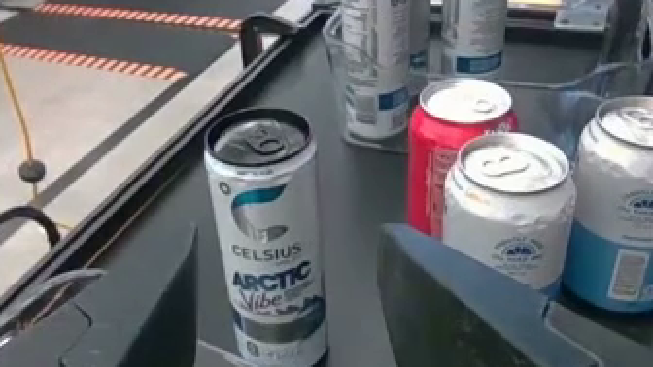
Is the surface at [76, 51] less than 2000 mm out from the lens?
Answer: Nope
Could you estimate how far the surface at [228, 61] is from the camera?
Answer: Approximately 2642 mm
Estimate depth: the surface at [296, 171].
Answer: Approximately 302 mm
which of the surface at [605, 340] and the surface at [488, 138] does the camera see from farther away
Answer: The surface at [488, 138]
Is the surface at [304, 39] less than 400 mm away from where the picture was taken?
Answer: Nope
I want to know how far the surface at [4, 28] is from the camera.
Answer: Approximately 3202 mm
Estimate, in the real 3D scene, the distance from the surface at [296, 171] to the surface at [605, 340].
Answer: Approximately 238 mm
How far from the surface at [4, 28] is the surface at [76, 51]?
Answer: Approximately 677 mm
